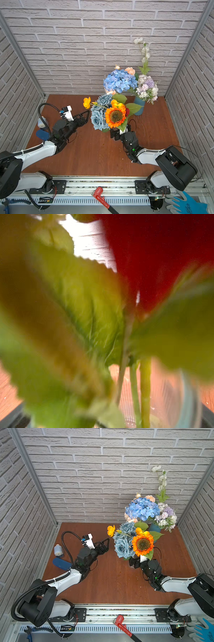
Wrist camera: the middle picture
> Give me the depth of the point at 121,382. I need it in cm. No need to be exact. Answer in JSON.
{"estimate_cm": 8}
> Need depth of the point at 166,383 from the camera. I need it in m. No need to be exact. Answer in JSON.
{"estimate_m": 0.24}
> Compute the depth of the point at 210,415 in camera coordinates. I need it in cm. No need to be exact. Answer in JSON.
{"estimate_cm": 6}
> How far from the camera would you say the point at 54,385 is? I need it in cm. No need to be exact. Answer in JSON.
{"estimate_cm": 6}
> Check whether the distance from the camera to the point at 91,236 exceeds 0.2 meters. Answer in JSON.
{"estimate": true}
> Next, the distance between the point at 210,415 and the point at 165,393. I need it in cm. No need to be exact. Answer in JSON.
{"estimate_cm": 19}
